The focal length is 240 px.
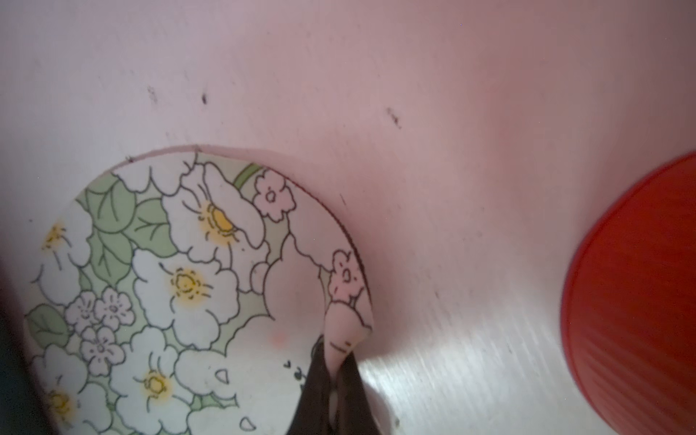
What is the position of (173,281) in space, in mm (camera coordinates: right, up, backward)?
(-66, -24, -99)

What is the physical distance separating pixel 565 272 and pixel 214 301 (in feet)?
0.42

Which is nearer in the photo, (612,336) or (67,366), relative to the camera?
(612,336)

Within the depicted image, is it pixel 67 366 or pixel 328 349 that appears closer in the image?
pixel 328 349

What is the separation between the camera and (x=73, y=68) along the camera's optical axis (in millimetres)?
98

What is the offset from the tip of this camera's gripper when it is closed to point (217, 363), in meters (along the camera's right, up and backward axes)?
(-0.049, -0.005, -0.004)

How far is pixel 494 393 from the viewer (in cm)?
9.2

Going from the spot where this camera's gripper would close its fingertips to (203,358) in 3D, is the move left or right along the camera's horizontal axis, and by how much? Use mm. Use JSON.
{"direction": "left", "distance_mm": 55}

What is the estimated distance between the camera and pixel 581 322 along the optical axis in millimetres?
77

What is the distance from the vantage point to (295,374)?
0.310 ft

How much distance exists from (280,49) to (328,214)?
0.192 ft

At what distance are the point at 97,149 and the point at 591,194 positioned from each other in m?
0.19

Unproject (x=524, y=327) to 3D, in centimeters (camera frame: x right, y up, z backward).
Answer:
(6.8, -3.7, -8.8)

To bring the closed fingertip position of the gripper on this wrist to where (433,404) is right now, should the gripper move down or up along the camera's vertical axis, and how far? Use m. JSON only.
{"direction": "down", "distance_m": 0.018}

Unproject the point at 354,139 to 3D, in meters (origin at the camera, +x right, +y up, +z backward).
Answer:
(0.006, 0.026, -0.089)

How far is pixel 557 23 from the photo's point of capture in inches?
3.08

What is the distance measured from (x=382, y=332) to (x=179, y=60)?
125 mm

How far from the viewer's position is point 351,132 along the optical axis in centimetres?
8.9

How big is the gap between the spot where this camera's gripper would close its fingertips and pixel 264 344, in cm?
2.9

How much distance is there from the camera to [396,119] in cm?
8.7

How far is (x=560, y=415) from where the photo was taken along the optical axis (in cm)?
8.9

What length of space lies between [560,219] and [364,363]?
0.280 feet

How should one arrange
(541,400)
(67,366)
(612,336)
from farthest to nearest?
(67,366) → (541,400) → (612,336)

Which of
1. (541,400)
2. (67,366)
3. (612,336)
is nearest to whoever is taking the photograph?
(612,336)

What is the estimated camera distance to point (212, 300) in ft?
0.32

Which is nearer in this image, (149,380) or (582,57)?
(582,57)

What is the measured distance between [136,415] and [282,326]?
0.08 metres
